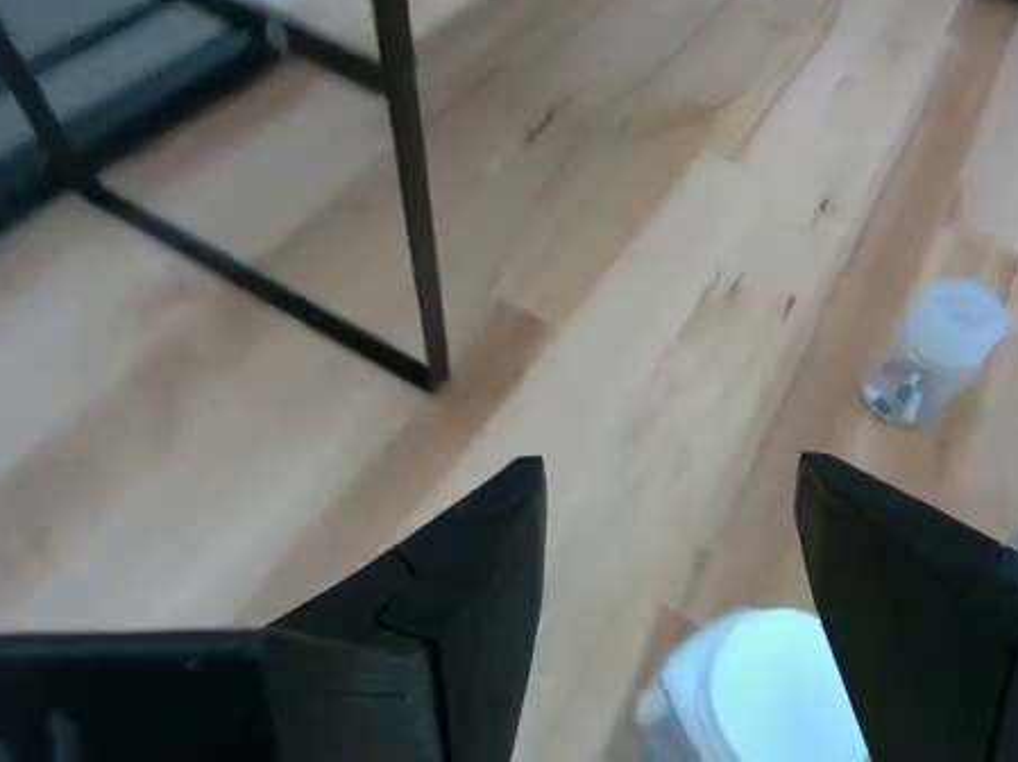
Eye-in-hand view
### Any idea how wide the white cap seen at (955, 327) is? [centimetres] Reply in plain English.
3.1 centimetres wide.

### depth of the white cap seen at (955, 327)
[centimetres] Reply in plain English.
It's about 27.2 centimetres away.

